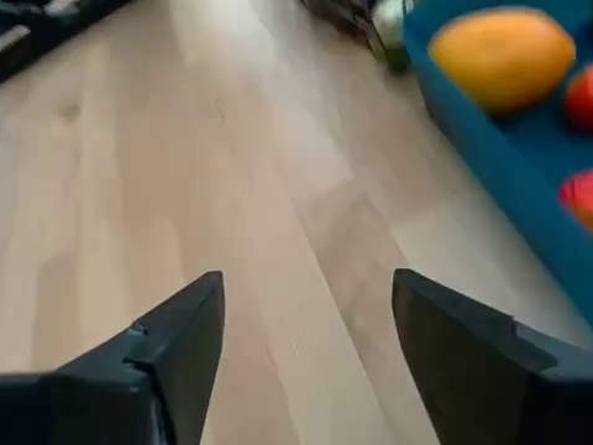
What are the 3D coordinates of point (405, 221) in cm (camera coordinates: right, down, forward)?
(6.6, 0.0, 25.1)

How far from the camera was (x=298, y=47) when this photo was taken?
1.255ft

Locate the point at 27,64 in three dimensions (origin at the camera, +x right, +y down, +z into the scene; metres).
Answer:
(-0.435, -0.255, 0.617)

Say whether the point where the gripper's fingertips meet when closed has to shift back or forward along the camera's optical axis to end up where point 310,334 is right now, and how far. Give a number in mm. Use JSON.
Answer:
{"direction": "forward", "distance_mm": 124}

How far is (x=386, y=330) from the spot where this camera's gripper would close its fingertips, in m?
0.126

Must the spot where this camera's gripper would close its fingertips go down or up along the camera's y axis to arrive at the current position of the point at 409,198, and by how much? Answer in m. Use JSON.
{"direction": "up", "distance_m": 0.034}

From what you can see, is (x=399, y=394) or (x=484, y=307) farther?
(x=399, y=394)

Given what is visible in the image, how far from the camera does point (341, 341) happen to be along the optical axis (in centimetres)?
22.5

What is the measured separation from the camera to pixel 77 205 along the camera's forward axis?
37.7 centimetres

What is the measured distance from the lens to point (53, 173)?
16.68 inches

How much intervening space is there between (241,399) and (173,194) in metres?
0.182

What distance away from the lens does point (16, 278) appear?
1.156 feet

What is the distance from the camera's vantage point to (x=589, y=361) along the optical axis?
0.210 ft

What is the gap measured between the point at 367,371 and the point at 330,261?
0.228 ft

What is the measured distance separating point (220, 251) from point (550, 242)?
196mm

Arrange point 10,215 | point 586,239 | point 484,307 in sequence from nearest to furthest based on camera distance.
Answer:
point 484,307 < point 586,239 < point 10,215

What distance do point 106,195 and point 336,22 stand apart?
10.61 inches

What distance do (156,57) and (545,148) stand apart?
0.418 meters

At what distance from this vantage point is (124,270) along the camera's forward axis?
31.1cm

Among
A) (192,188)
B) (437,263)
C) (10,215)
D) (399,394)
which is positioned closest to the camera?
(399,394)

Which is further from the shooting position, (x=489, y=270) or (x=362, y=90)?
(x=362, y=90)

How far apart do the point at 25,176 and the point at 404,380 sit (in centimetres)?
45.8

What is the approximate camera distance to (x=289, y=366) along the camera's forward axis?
22.8 cm

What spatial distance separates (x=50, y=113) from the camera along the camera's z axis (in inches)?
19.79

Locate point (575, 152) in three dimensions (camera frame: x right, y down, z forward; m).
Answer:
(0.156, -0.039, 0.236)

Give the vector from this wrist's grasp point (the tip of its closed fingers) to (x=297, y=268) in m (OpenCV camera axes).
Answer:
(-0.003, 0.011, 0.149)

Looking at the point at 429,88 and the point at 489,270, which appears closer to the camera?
the point at 489,270
